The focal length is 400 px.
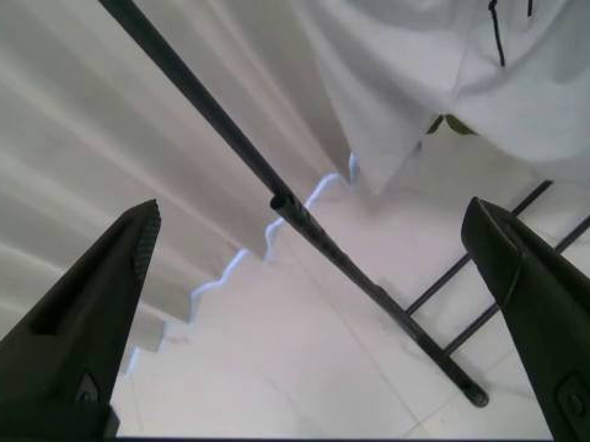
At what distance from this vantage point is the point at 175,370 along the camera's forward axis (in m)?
1.44

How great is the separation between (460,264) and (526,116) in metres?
0.60

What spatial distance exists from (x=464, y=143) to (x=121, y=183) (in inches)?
42.12

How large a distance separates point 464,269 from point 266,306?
0.65 m

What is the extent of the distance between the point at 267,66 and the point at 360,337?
816 mm

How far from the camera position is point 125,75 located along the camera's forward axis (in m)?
0.94

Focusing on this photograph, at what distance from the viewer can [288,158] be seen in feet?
4.42

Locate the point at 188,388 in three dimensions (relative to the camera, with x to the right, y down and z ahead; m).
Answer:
(-0.371, 0.589, 1.372)

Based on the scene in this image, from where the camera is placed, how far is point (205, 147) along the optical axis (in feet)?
3.85

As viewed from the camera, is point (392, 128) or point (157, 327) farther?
point (157, 327)

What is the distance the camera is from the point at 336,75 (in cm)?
65.7

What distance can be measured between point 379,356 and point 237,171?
70.7 cm

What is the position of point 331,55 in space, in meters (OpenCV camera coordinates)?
(0.059, -0.265, 0.636)

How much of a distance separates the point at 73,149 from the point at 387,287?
0.94 metres

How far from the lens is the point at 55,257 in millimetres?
1095

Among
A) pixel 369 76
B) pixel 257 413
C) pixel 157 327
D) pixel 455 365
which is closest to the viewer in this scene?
pixel 369 76

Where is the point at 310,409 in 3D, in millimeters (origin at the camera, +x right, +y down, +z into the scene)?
(45, 543, 1138)

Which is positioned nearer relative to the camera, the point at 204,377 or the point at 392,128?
the point at 392,128

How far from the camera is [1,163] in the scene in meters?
0.90

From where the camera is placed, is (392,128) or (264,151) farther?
(264,151)

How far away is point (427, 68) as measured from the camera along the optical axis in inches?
22.67

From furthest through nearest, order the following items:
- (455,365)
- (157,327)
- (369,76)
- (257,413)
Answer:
(157,327)
(257,413)
(455,365)
(369,76)

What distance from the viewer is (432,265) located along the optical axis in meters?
1.17
